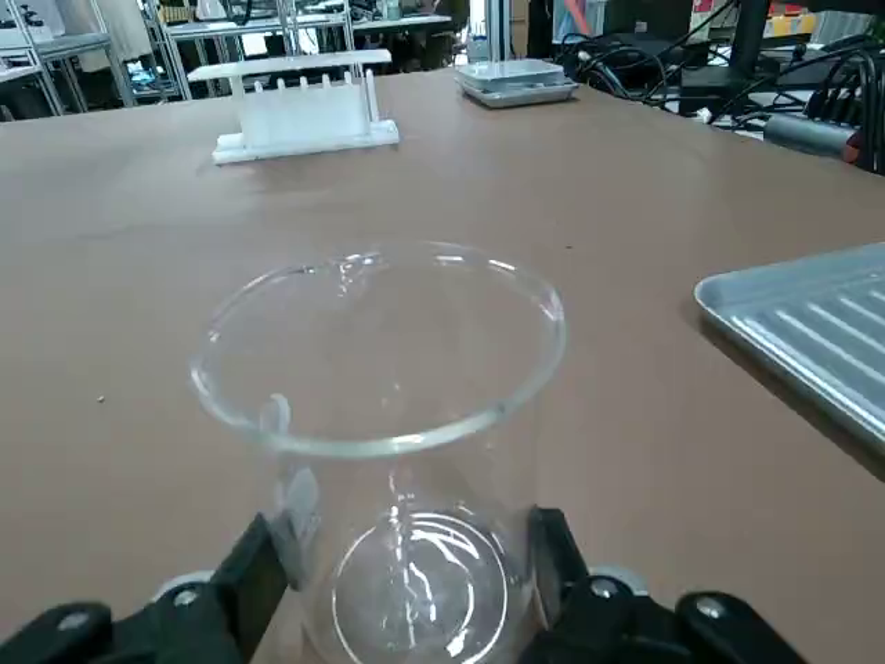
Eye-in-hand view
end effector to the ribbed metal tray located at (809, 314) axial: 12.9 centimetres.
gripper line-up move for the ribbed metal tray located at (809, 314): 19.9 centimetres to the right; 5.0 centimetres up.
